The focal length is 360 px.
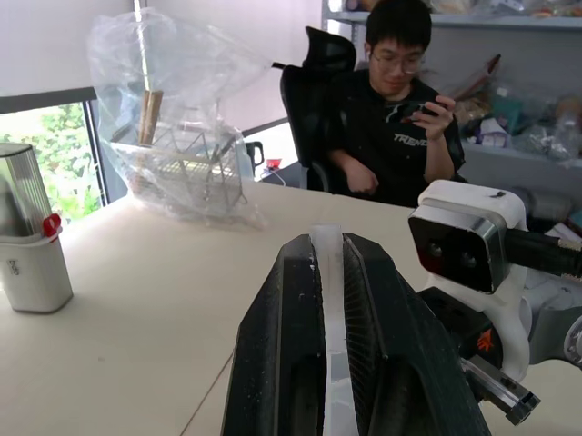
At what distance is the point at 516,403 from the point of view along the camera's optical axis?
0.141 meters

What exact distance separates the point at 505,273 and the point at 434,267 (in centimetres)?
3.5

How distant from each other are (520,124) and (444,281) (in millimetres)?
1595

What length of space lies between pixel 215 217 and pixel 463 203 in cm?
45.9

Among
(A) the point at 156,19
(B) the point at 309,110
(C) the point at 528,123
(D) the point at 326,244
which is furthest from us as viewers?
(C) the point at 528,123

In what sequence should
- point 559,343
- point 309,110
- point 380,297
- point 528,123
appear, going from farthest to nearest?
point 528,123 → point 309,110 → point 559,343 → point 380,297

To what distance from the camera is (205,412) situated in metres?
0.307

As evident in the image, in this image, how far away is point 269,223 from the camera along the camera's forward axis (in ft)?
2.068

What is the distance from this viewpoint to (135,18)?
494 mm

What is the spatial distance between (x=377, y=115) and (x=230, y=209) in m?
0.602

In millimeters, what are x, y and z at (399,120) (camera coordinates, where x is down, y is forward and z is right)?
(-273, 991, 298)

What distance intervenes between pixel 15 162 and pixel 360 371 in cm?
40.0

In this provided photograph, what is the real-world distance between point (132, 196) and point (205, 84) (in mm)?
254

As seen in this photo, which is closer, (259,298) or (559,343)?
(259,298)

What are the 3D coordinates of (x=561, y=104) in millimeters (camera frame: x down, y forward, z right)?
(-466, 1449, 1099)

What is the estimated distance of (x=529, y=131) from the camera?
1.431m

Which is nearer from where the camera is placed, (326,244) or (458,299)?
(326,244)

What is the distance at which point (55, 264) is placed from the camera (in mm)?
393

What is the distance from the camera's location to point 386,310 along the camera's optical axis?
0.214 ft

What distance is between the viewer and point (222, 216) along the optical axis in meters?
0.578

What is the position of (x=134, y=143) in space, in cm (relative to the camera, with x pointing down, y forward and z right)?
(-11.2, 53.4, -23.4)

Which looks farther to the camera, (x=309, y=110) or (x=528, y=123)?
(x=528, y=123)

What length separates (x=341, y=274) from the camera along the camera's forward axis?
0.094 meters
